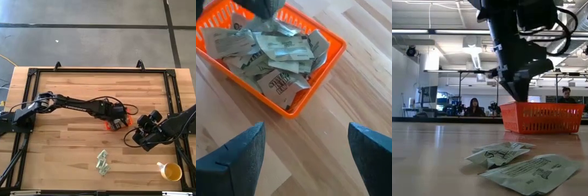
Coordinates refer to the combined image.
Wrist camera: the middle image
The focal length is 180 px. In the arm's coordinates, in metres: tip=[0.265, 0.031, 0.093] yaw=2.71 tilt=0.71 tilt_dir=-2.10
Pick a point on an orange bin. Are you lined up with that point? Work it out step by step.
Orange bin: pixel (318, 65)
Going straight down, the gripper lands at: (293, 145)
Gap right in the picture ≈ 0.024 m
Gap up in the picture ≈ 0.086 m
Picture right, in the arm's axes = (cos(yaw), sin(yaw)) = (cos(2.71), sin(2.71)) = (-0.908, 0.418)
Picture up, in the arm's axes = (-sin(yaw), cos(yaw)) = (-0.418, -0.908)
Move = gap right × picture right + gap up × picture up = 0.024 × (-0.908, 0.418) + 0.086 × (-0.418, -0.908) = (-0.058, -0.068) m
Goal = tip + move = (0.265, 0.031) + (-0.058, -0.068) = (0.207, -0.037) m
Distance to move = √((-0.058)² + (-0.068)²) = 0.089 m
Lined up (within 0.02 m)? 0.089 ≥ 0.02, so no
